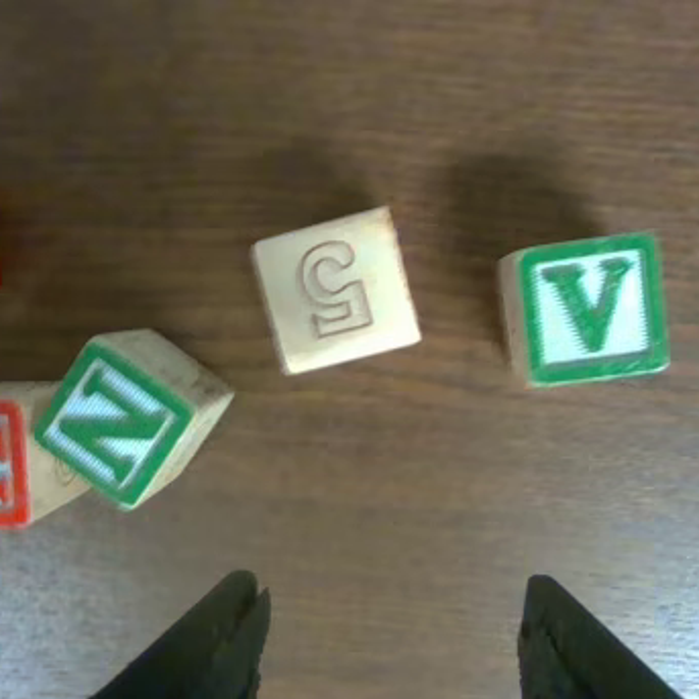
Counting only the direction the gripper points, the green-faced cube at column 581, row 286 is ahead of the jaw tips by 6.3 cm.
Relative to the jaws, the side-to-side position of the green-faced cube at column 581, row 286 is 4.1 cm to the right.
